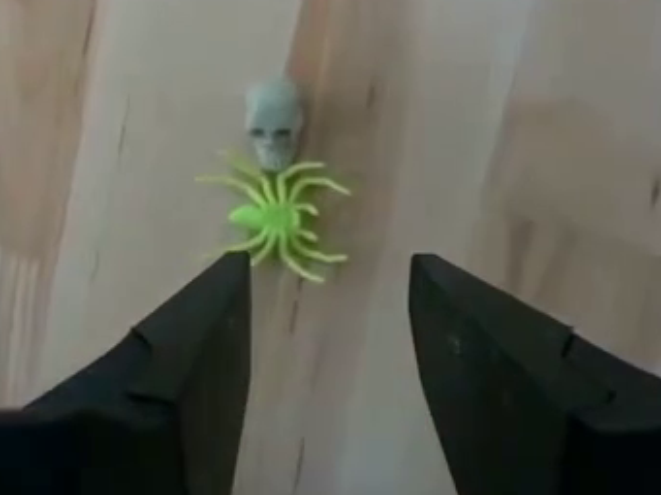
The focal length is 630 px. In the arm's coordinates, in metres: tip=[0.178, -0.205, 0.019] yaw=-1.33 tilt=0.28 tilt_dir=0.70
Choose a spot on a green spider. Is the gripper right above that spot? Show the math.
Green spider: at (272, 216)
Where the gripper would land: (337, 245)
Gap right in the image ≈ -0.015 m
Gap up in the image ≈ 0.007 m
Image right, in the arm's axes = (cos(yaw), sin(yaw)) = (cos(-1.33), sin(-1.33)) = (0.238, -0.971)
Image up, in the arm's axes = (-sin(yaw), cos(yaw)) = (0.971, 0.238)
Move = gap right * image right + gap up * image up = -0.015 * (0.238, -0.971) + 0.007 * (0.971, 0.238) = (0.003, 0.016) m
New position = tip + move = (0.178, -0.205) + (0.003, 0.016) = (0.181, -0.189) m
Length of the move = sqrt(0.003^2 + 0.016^2) = 0.016 m
Lined up (within 0.02 m)? 0.016 < 0.02, so yes
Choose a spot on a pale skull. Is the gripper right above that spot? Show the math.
Pale skull: at (276, 109)
Where the gripper would land: (337, 245)
Gap right in the image ≈ -0.013 m
Gap up in the image ≈ 0.029 m
Image right, in the arm's axes = (cos(yaw), sin(yaw)) = (cos(-1.33), sin(-1.33)) = (0.238, -0.971)
Image up, in the arm's axes = (-sin(yaw), cos(yaw)) = (0.971, 0.238)
Move = gap right * image right + gap up * image up = -0.013 * (0.238, -0.971) + 0.029 * (0.971, 0.238) = (0.025, 0.020) m
New position = tip + move = (0.178, -0.205) + (0.025, 0.020) = (0.203, -0.185) m
Length of the move = sqrt(0.025^2 + 0.020^2) = 0.032 m
Lined up (within 0.02 m)? 0.032 >= 0.02, so no
